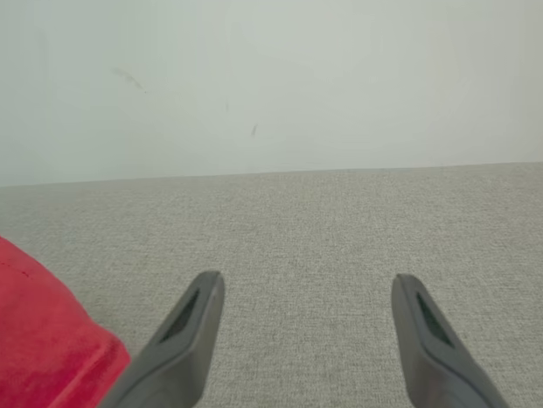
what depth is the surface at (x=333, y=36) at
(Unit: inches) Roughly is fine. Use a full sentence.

The surface at (x=333, y=36) appears at a camera distance of 21 inches.

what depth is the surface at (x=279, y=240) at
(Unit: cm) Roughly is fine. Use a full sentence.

The surface at (x=279, y=240) is at a depth of 30 centimetres.

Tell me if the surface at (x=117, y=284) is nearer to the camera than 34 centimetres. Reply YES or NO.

YES

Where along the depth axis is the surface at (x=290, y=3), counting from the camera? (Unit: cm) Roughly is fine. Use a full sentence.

The surface at (x=290, y=3) lies at roughly 52 centimetres from the camera.

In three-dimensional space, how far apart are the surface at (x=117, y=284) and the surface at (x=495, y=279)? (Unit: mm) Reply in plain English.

Straight-line distance, the surface at (x=117, y=284) to the surface at (x=495, y=279): 228 millimetres.

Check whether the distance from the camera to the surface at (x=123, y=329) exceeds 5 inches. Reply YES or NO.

YES

